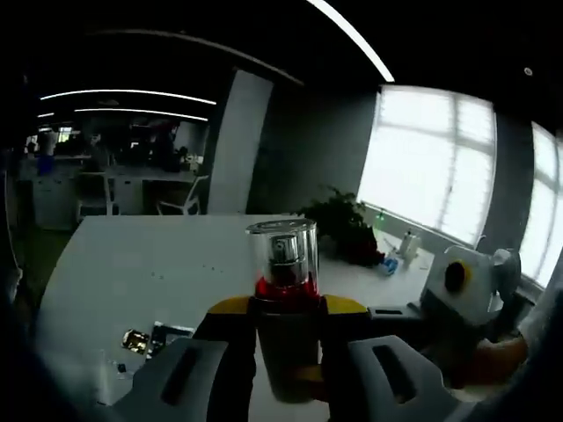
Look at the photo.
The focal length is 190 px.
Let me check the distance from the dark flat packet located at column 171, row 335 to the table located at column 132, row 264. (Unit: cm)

34 cm

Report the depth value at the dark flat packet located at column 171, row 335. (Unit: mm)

307 mm

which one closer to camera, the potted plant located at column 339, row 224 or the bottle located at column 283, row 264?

The bottle

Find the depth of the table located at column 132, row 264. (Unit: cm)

48 cm

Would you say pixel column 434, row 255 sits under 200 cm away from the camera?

Yes

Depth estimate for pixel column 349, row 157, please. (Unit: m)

2.46 m

